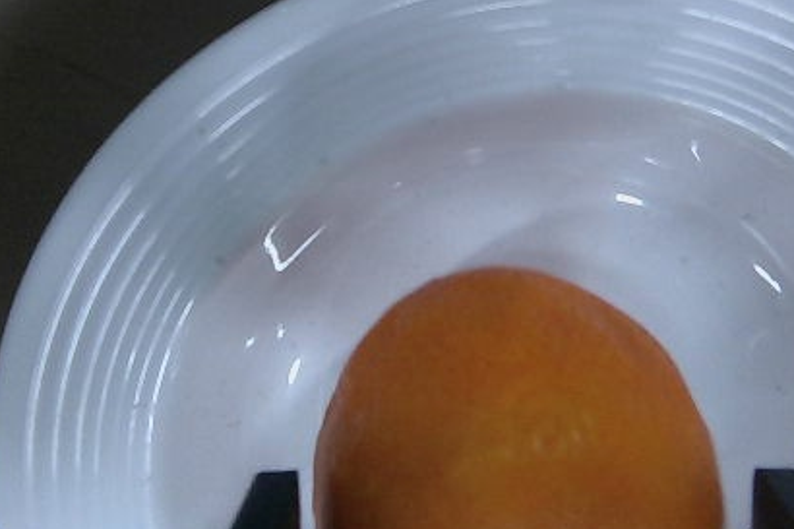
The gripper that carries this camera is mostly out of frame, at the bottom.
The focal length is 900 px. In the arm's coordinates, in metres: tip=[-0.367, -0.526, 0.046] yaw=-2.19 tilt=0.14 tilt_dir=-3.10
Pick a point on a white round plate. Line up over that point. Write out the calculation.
White round plate: at (657, 119)
Going straight down, the gripper lands at: (481, 373)
Offset right in the picture ≈ 0.032 m
Offset up in the picture ≈ 0.065 m
Picture right, in the arm's axes = (cos(yaw), sin(yaw)) = (cos(-2.19), sin(-2.19)) = (-0.580, -0.814)
Picture up, in the arm's axes = (-sin(yaw), cos(yaw)) = (0.814, -0.580)
Move = offset right * picture right + offset up * picture up = 0.032 * (-0.580, -0.814) + 0.065 * (0.814, -0.580) = (0.034, -0.064) m
New position = tip + move = (-0.367, -0.526) + (0.034, -0.064) = (-0.333, -0.590) m
Distance to move = sqrt(0.034^2 + (-0.064)^2) = 0.072 m
Lined up already (within 0.02 m)? 0.072 >= 0.02, so no
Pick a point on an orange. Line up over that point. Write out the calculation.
Orange: at (518, 477)
Going straight down, the gripper lands at: (481, 373)
Offset right in the picture ≈ -0.004 m
Offset up in the picture ≈ 0.023 m (as if seen from straight overhead; perspective puts the point's pixel below the landing spot)
Picture right, in the arm's axes = (cos(yaw), sin(yaw)) = (cos(-2.19), sin(-2.19)) = (-0.580, -0.814)
Picture up, in the arm's axes = (-sin(yaw), cos(yaw)) = (0.814, -0.580)
Move = offset right * picture right + offset up * picture up = -0.004 * (-0.580, -0.814) + 0.023 * (0.814, -0.580) = (0.021, -0.010) m
New position = tip + move = (-0.367, -0.526) + (0.021, -0.010) = (-0.346, -0.536) m
Distance to move = sqrt(0.021^2 + (-0.010)^2) = 0.023 m
Lined up already (within 0.02 m)? 0.023 >= 0.02, so no
